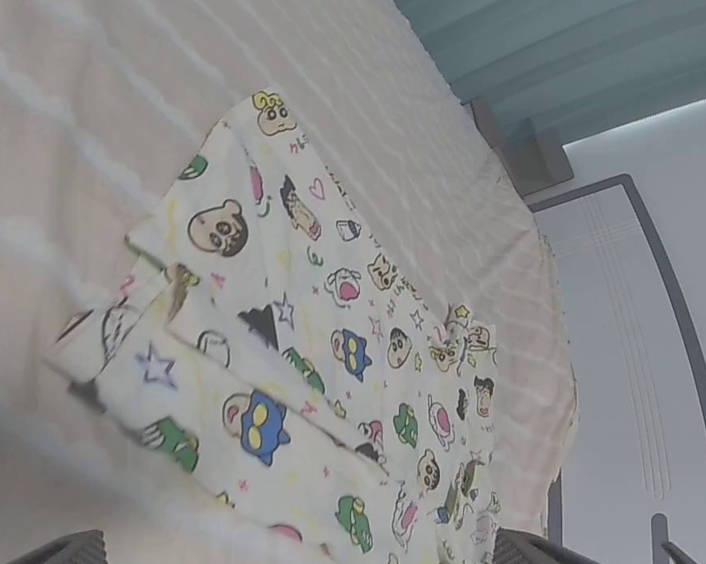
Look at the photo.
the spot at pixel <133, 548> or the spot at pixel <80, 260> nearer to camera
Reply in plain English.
The spot at pixel <133, 548> is nearer.
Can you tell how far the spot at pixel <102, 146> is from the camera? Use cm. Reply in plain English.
22.5 cm from the camera.
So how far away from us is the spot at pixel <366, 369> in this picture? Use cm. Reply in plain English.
Maybe 38.4 cm.
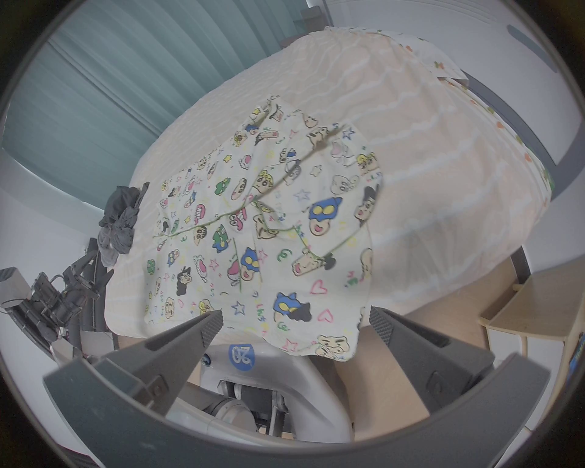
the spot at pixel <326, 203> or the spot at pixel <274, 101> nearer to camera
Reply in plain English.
The spot at pixel <326, 203> is nearer.
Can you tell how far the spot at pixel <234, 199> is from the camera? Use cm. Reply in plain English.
30.2 cm from the camera.
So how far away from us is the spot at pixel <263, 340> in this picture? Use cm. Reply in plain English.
Maybe 21.4 cm.
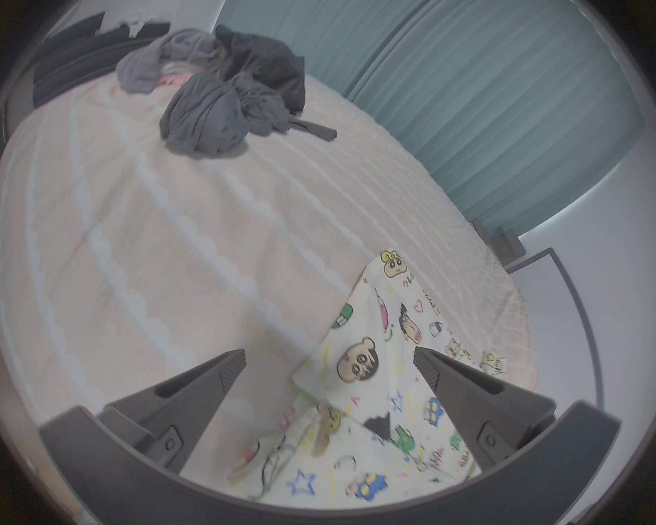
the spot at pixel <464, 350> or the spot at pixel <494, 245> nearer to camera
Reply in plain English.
The spot at pixel <464, 350> is nearer.
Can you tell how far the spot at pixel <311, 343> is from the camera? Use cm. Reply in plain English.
15.9 cm from the camera.
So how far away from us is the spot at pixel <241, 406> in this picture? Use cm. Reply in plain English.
Maybe 10.5 cm.
